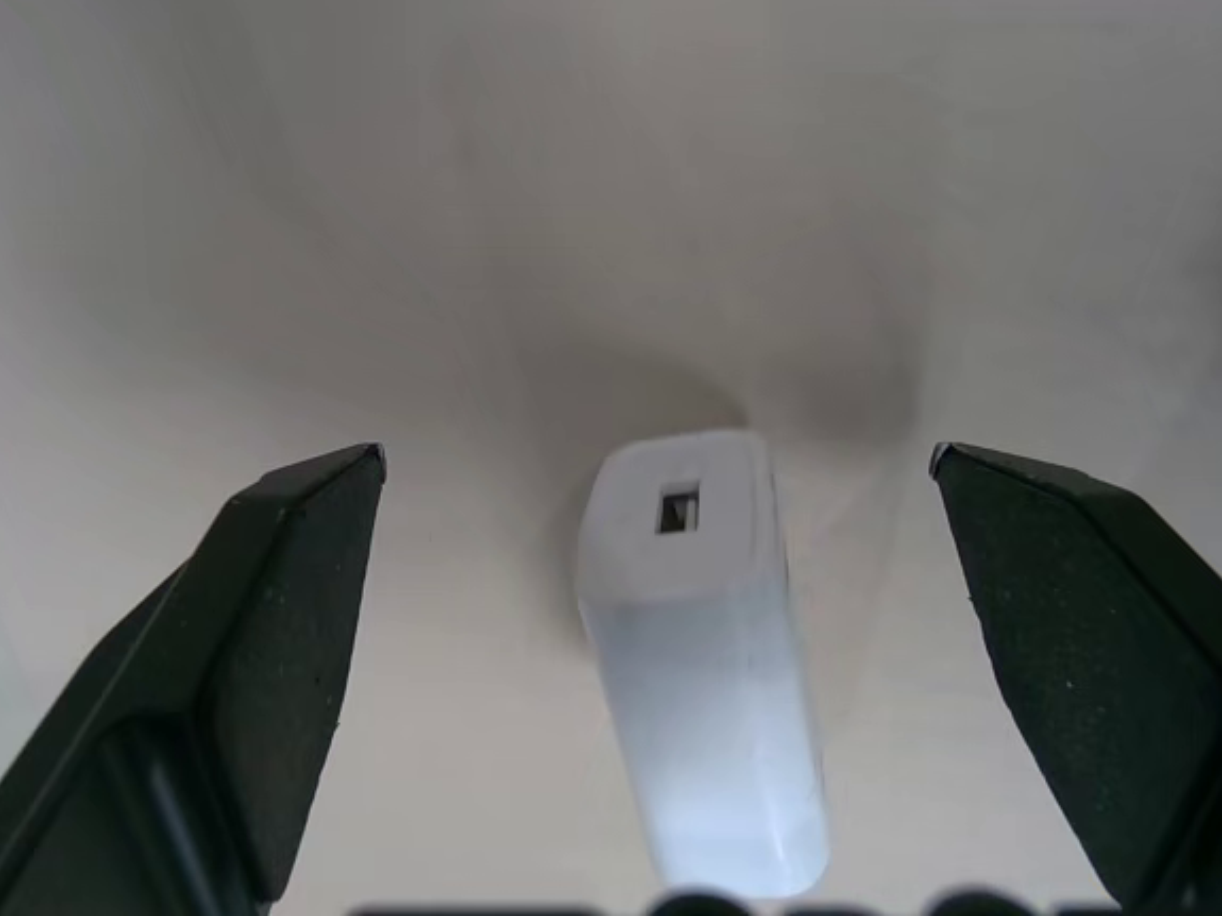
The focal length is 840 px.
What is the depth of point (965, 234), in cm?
10.5
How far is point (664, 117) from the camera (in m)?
0.10
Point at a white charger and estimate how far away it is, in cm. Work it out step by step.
Position in the image: (693, 664)
Edges: (605, 687), (800, 655)
Size in pixels = √((800 - 605)² + (687 - 655)²) = 198 px
Real size ≈ 2.4 cm
Depth = focal length · real size / size in pixels = 840 · 2.4 / 198 = 10.2 cm
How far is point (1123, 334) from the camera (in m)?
0.11
